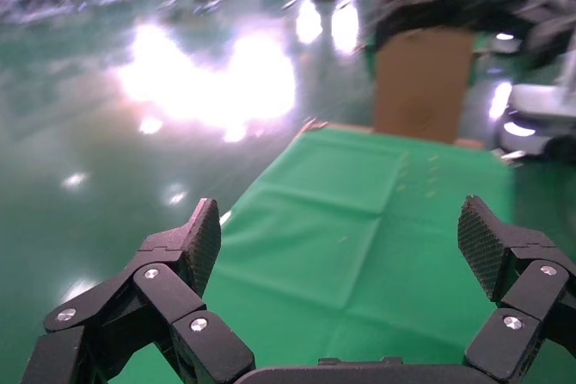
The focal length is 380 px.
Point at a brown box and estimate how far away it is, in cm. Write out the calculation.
Location: (424, 59)
Edges: (375, 74), (466, 88)
Span in pixels = sqrt((466 - 375)**2 + (88 - 74)**2) = 92 px
Physical span ~ 36.7 cm
Distance from the camera = focal length * physical span / span in pixels = 380 * 36.7 / 92 = 151.6 cm
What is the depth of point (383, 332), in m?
0.595
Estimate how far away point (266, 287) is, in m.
0.653
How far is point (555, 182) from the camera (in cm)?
190.3
